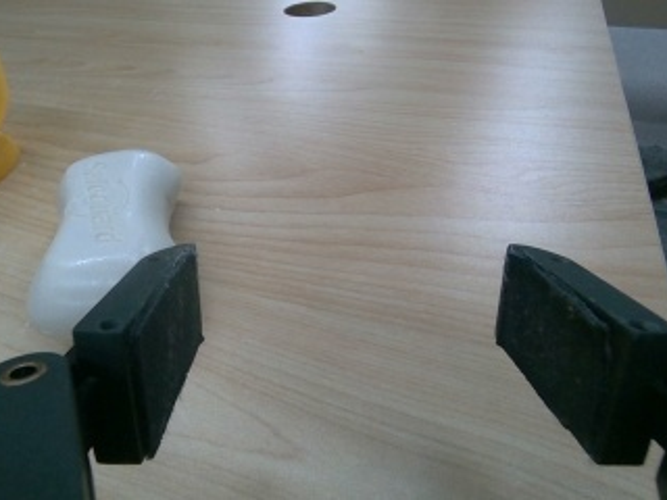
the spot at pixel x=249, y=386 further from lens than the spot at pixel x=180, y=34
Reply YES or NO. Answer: NO.
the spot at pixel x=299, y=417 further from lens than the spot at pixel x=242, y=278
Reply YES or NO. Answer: NO.
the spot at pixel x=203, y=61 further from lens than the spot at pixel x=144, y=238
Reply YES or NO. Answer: YES.
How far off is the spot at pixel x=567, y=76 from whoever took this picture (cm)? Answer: 28.6 centimetres.
